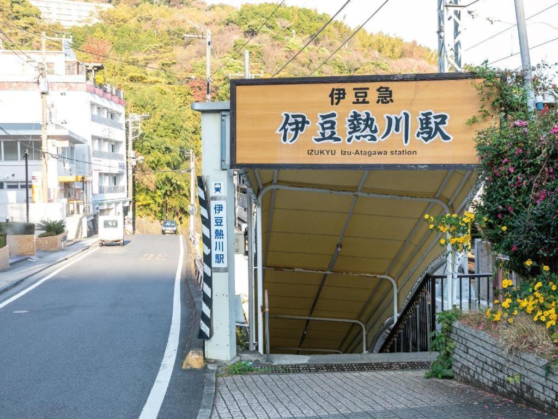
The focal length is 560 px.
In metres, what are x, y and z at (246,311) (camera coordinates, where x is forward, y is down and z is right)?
(18.48, 3.33, -1.06)

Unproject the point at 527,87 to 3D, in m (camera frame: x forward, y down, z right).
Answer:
(6.80, -1.47, 2.99)

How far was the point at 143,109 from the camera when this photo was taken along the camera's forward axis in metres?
65.7

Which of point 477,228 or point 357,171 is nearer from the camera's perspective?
point 477,228

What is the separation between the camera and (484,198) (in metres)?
6.35

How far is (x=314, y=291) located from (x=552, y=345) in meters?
8.02

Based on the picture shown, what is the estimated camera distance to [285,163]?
7223mm

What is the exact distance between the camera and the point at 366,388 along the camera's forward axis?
21.7 ft

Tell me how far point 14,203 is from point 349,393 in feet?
125

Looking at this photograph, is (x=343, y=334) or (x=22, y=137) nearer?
(x=343, y=334)

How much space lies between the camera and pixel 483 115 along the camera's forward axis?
6930 mm

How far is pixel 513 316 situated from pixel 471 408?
1.04 m

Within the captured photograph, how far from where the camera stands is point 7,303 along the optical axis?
14492 mm

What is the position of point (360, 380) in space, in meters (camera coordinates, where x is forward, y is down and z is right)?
(7.06, 2.14, 1.02)

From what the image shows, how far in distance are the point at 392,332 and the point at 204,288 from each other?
199 inches

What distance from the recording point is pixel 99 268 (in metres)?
24.0

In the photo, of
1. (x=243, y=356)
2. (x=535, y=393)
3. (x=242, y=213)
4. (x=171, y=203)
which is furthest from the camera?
(x=171, y=203)

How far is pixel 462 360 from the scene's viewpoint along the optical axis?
6.57 m

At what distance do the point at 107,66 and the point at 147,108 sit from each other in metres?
15.6

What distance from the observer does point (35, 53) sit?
5634cm

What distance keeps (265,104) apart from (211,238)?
199 cm

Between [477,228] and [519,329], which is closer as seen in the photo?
[519,329]

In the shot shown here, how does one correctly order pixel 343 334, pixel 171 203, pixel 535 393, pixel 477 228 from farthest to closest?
pixel 171 203 → pixel 343 334 → pixel 477 228 → pixel 535 393
